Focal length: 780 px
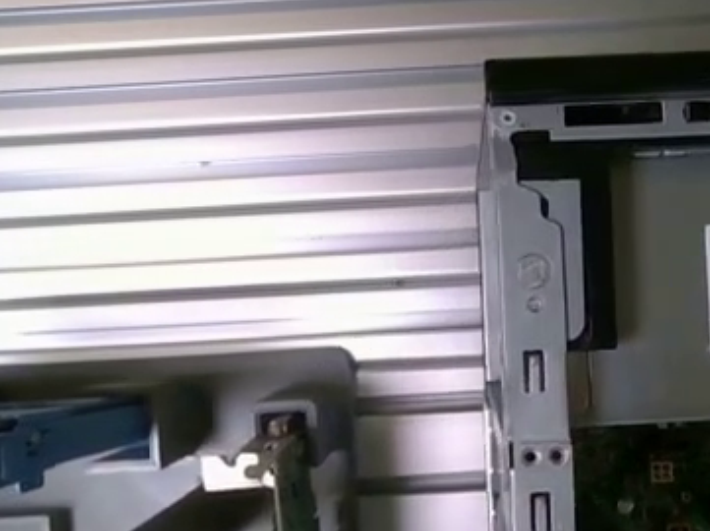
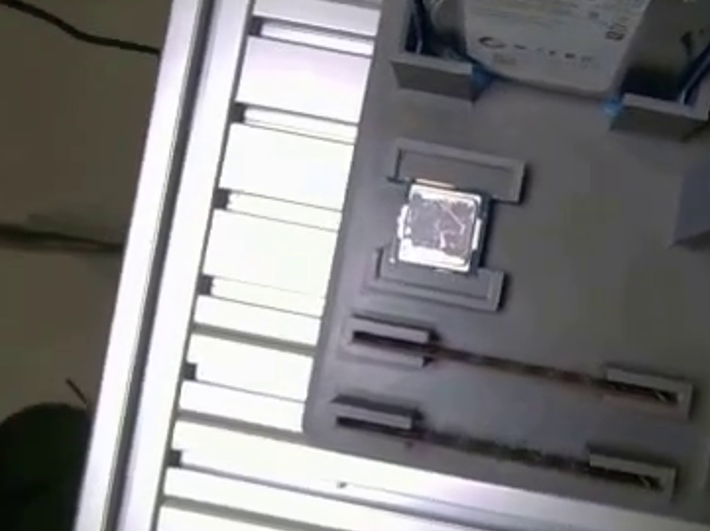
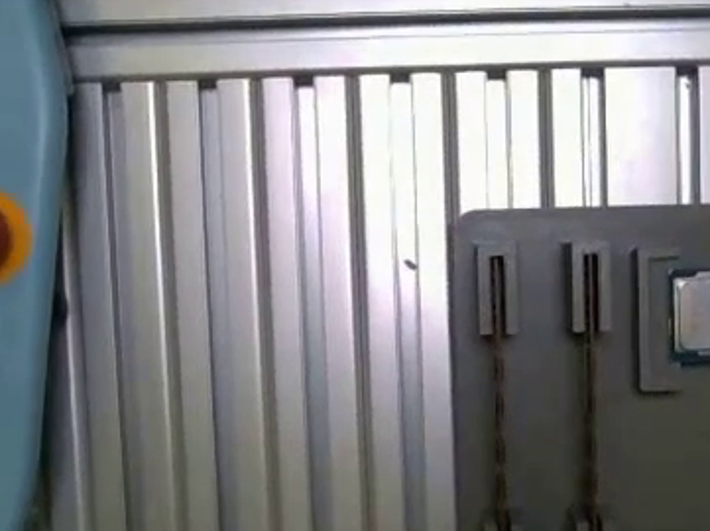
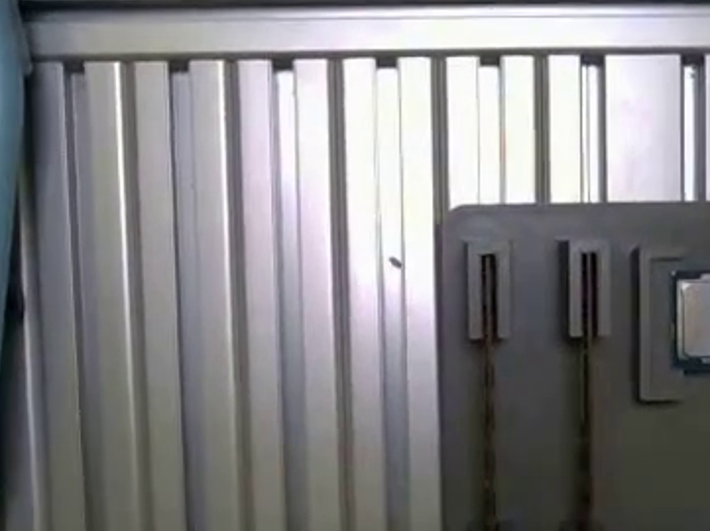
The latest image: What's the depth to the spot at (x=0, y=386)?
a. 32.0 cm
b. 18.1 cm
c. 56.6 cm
a
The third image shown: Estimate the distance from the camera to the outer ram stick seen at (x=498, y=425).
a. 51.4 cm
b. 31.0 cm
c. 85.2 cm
b
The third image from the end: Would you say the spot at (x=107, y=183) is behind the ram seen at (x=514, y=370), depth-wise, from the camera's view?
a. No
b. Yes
b
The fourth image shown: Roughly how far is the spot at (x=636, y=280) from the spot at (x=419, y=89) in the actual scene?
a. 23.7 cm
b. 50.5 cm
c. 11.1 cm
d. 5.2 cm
c
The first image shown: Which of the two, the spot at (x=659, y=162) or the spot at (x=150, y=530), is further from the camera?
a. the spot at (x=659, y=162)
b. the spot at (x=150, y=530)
b
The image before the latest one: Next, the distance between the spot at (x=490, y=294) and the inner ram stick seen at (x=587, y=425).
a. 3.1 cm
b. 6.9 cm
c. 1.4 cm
b
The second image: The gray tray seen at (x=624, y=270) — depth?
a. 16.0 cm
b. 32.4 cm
b
